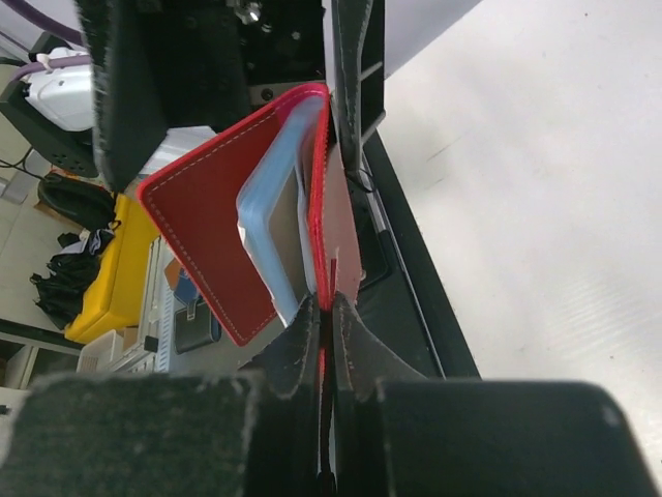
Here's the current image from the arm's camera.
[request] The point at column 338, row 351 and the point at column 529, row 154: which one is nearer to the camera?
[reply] the point at column 338, row 351
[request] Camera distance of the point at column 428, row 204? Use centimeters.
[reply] 48.5 cm
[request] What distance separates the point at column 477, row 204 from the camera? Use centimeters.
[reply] 44.1 cm
